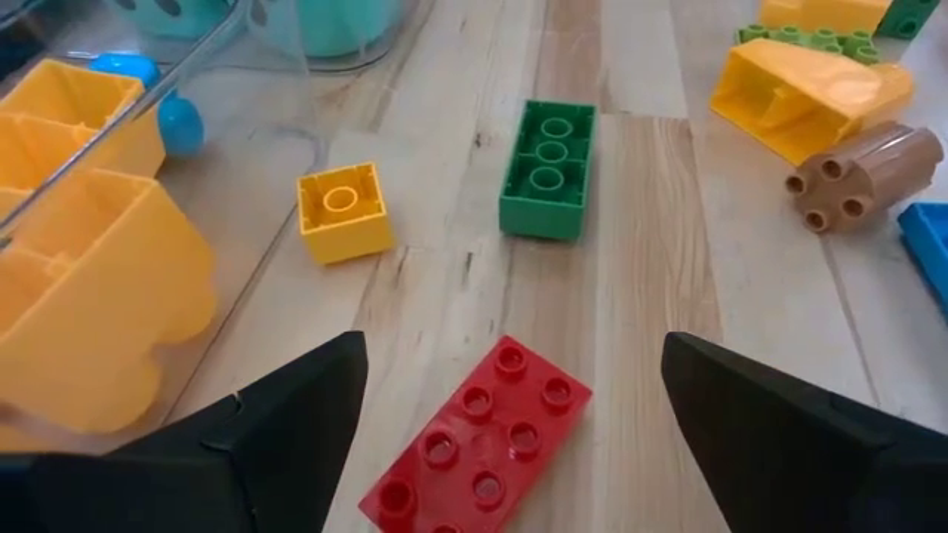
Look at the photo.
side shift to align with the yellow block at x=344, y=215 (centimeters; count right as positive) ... -6.2
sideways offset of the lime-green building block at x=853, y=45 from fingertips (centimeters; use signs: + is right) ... 17.5
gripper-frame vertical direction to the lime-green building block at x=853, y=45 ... up
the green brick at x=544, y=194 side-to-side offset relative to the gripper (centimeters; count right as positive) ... 1.6
